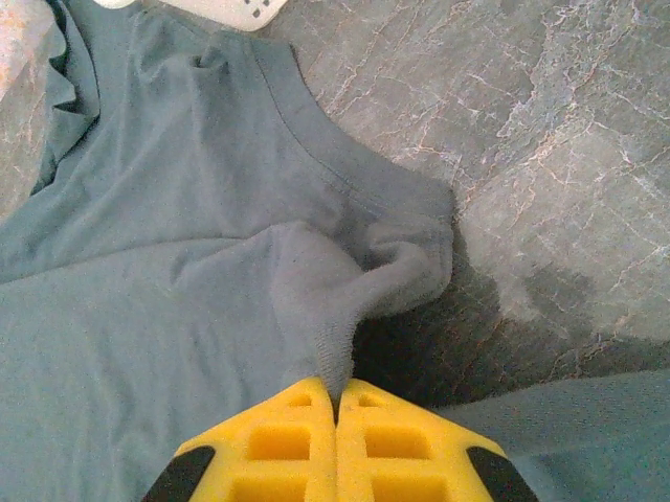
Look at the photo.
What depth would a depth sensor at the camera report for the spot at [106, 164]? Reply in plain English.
The distance between the lens and the spot at [106, 164] is 35.5 centimeters.
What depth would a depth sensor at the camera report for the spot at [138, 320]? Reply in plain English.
The distance between the lens and the spot at [138, 320] is 31.7 centimeters.
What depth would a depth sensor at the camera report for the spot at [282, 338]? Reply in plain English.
The distance between the lens and the spot at [282, 338] is 25.6 centimeters.
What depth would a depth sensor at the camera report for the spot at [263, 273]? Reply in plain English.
The distance between the lens and the spot at [263, 273] is 26.3 centimeters.
